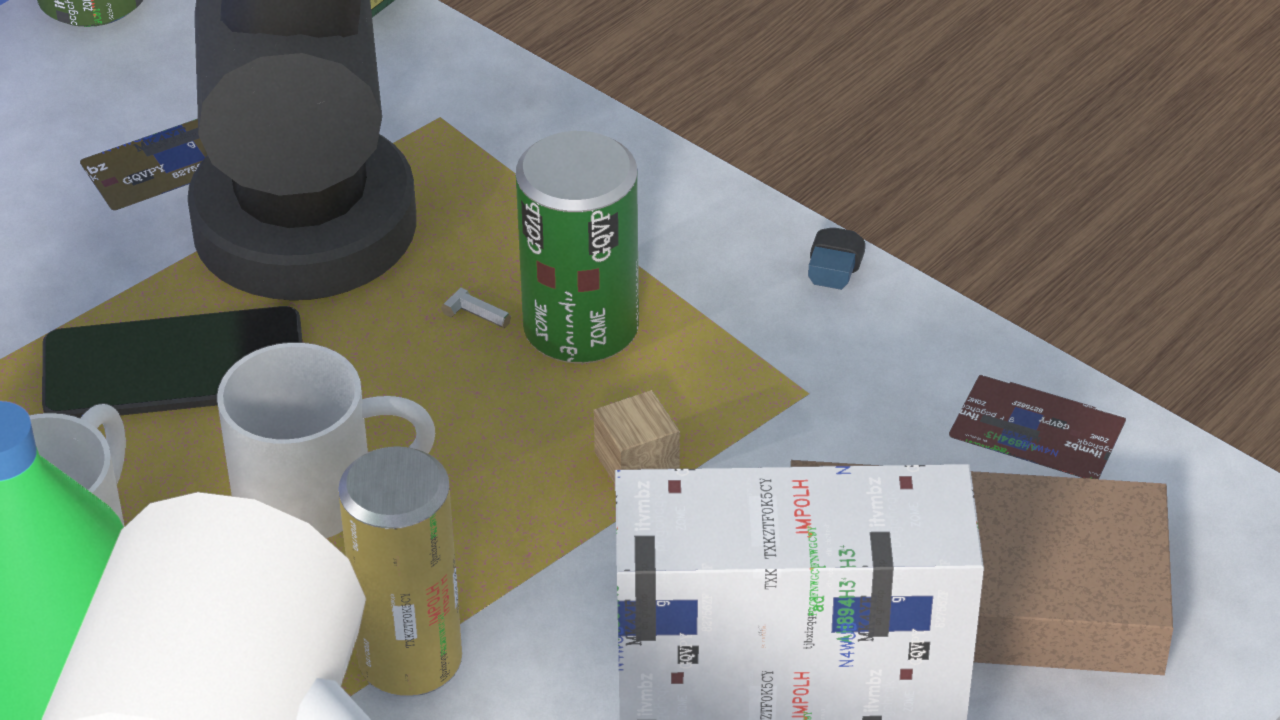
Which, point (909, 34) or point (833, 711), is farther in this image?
point (909, 34)

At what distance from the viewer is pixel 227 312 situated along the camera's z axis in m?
1.669

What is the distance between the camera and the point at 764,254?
5.622 feet

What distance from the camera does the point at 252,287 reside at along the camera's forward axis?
1.681m

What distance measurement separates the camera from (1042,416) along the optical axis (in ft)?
5.298

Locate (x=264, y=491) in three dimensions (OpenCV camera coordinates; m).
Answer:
(-0.196, 0.069, 1.528)

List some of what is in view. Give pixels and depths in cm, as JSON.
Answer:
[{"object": "hex key", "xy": [475, 308], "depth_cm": 167.2}, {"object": "card", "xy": [1038, 427], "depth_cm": 160.9}]

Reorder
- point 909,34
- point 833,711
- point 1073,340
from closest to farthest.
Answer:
point 833,711, point 1073,340, point 909,34

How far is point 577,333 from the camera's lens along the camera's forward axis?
1626 millimetres

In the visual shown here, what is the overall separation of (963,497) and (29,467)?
41.0 centimetres

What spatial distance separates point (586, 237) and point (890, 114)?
1.265 metres

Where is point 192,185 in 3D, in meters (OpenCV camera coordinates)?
(-0.262, -0.102, 1.709)

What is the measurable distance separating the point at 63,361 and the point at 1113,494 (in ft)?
1.923

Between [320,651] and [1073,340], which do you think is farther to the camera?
[1073,340]

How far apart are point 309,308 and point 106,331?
11.6cm

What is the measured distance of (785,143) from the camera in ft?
9.095

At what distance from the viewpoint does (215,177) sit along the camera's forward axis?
5.618ft

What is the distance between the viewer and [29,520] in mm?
1191
